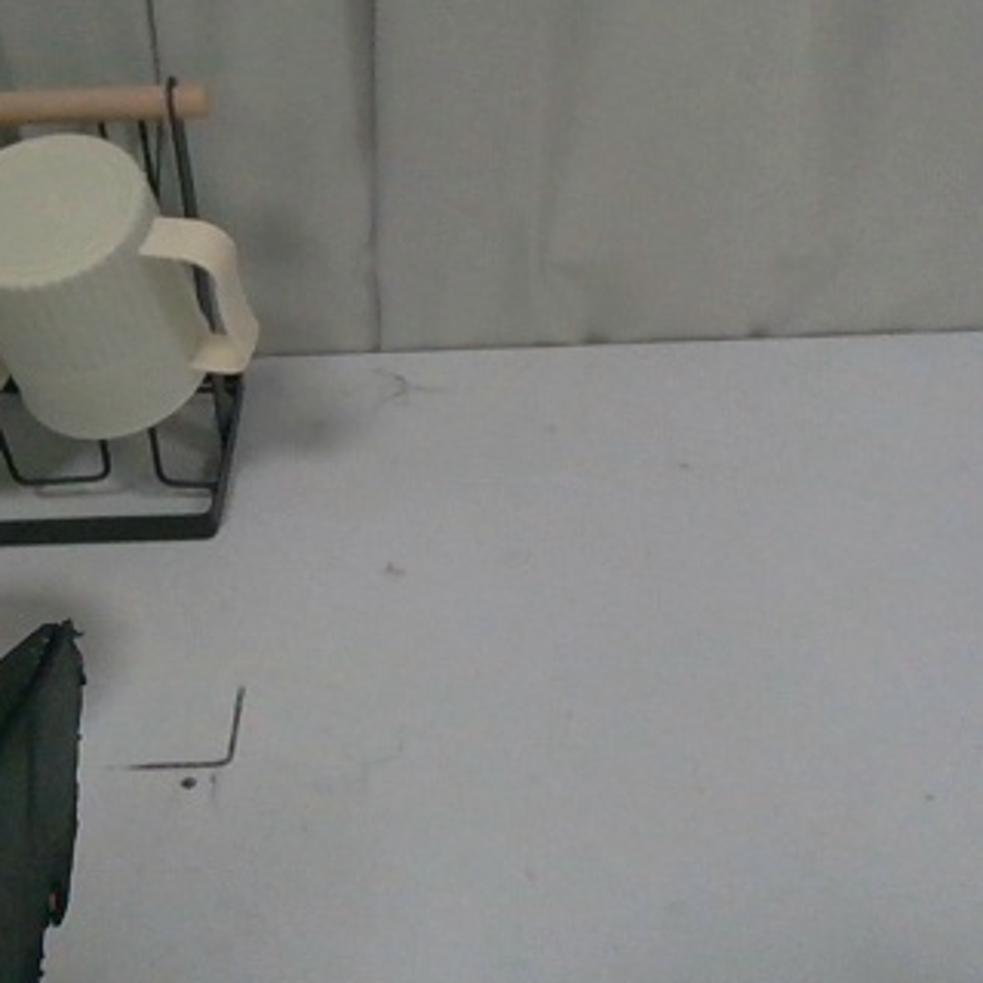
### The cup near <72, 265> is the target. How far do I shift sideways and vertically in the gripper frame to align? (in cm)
13.3 cm left, 11.5 cm down

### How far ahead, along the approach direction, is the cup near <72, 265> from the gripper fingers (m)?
0.305 m

